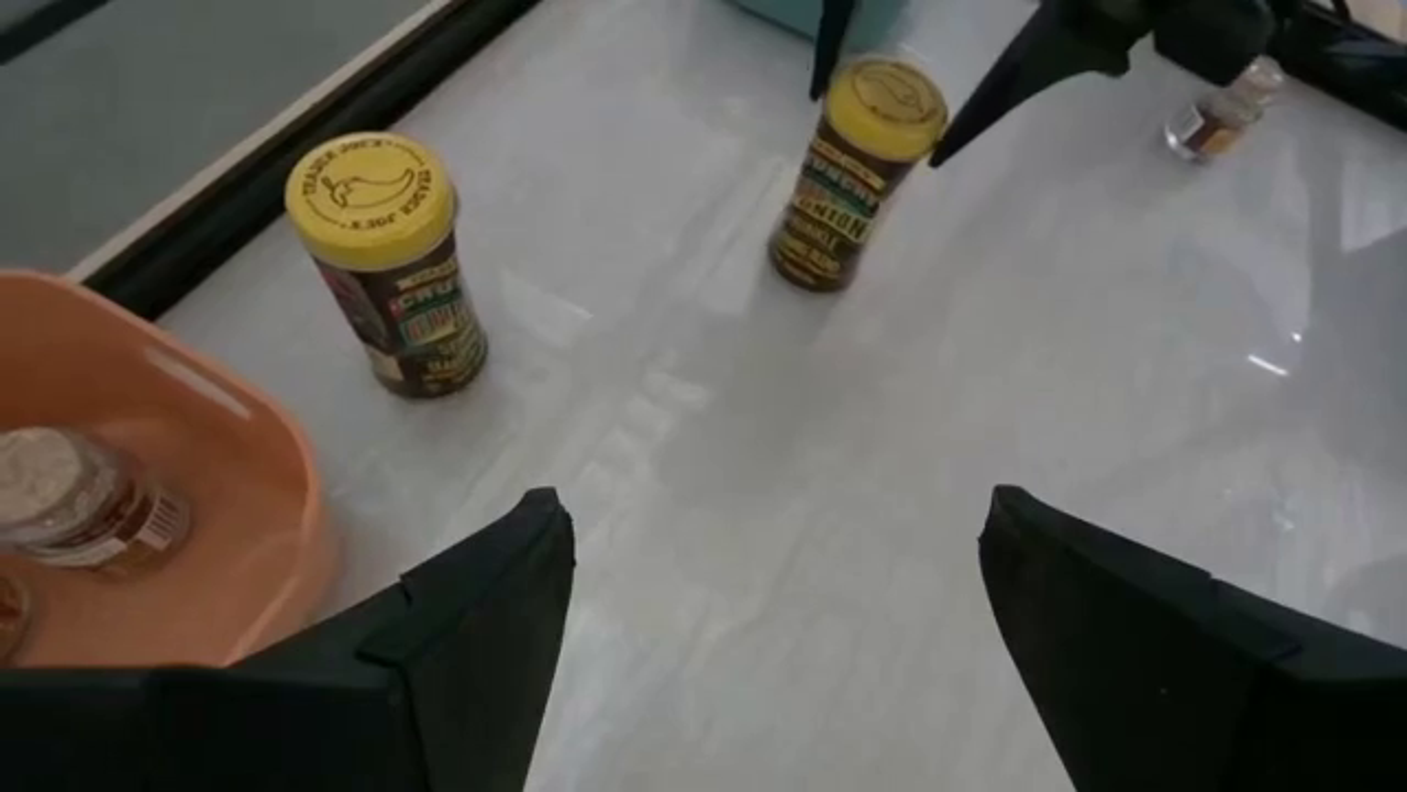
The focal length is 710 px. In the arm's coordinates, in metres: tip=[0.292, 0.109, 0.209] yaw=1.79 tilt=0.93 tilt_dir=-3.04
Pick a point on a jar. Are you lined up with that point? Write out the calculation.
Jar: pixel (67, 496)
Spot straight below the gripper: (660, 723)
Gap right in the image ≈ -0.191 m
Gap up in the image ≈ 0.050 m
Image right, in the arm's axes = (cos(yaw), sin(yaw)) = (cos(1.79), sin(1.79)) = (-0.217, 0.976)
Image up, in the arm's axes = (-sin(yaw), cos(yaw)) = (-0.976, -0.217)
Move = gap right × image right + gap up × image up = -0.191 × (-0.217, 0.976) + 0.050 × (-0.976, -0.217) = (-0.007, -0.197) m
Goal = tip + move = (0.292, 0.109) + (-0.007, -0.197) = (0.285, -0.088) m
Distance to move = √((-0.007)² + (-0.197)²) = 0.197 m
Lined up (within 0.02 m)? 0.197 ≥ 0.02, so no
